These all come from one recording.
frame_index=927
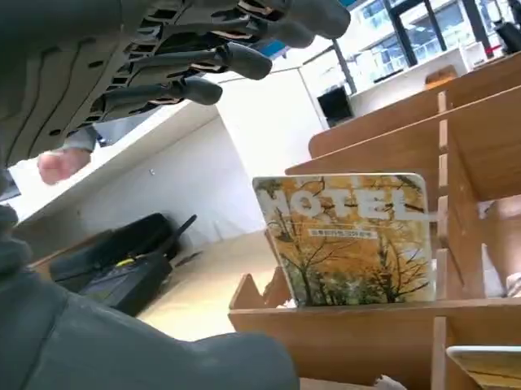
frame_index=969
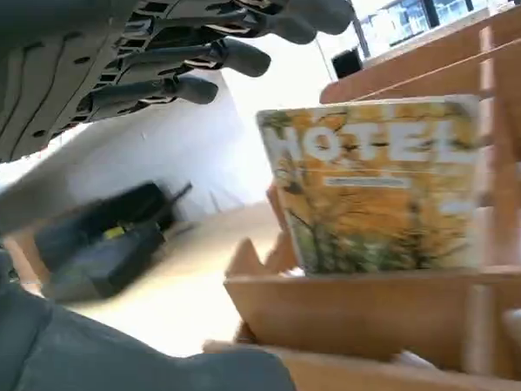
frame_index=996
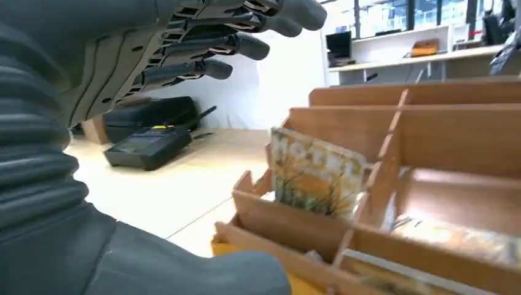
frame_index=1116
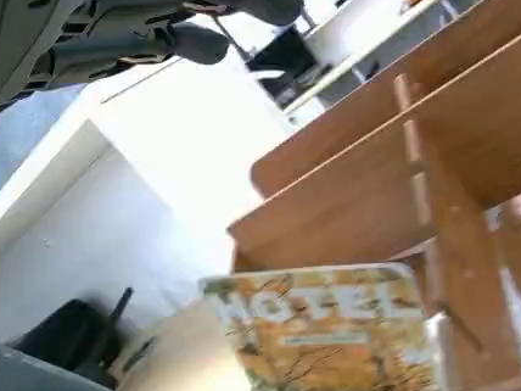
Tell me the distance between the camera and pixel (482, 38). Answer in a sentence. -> The depth is 0.192 metres.
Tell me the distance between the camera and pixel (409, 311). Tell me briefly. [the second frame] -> Around 0.119 metres.
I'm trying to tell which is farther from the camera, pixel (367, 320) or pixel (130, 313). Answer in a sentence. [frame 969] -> Pixel (130, 313) is deeper.
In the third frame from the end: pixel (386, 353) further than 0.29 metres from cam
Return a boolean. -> false
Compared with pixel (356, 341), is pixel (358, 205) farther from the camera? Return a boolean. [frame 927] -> false
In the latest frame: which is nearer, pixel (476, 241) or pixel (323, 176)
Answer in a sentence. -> It looks like pixel (476, 241) is nearer.
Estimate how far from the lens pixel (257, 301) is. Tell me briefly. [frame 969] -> Roughly 0.159 metres from the viewpoint.
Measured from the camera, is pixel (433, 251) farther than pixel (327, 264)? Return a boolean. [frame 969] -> false
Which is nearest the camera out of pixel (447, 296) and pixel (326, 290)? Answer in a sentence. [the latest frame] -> That's pixel (326, 290).
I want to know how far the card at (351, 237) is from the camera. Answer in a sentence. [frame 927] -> The camera is 0.122 metres from the card at (351, 237).
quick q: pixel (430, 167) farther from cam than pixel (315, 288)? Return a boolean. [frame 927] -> true
